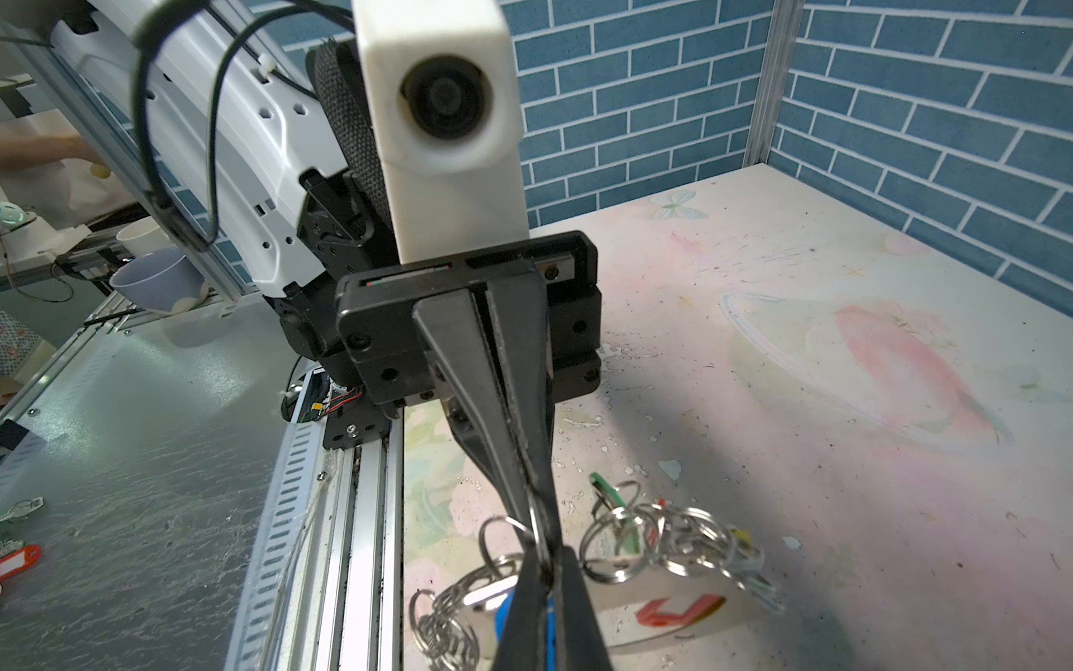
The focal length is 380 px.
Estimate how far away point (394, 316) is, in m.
0.121
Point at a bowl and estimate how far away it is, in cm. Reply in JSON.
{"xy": [162, 283], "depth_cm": 62.0}
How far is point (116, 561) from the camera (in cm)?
36.1
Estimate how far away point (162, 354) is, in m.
0.581
